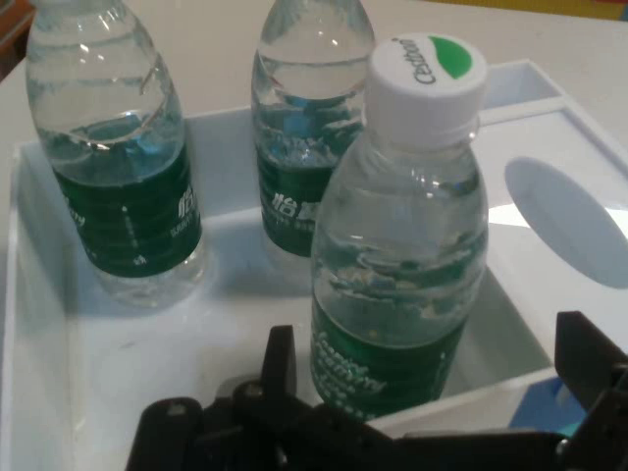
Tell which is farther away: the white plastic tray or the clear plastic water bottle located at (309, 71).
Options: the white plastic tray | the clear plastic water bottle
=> the white plastic tray
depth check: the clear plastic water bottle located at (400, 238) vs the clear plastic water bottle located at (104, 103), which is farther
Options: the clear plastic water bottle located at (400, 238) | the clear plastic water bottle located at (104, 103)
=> the clear plastic water bottle located at (104, 103)
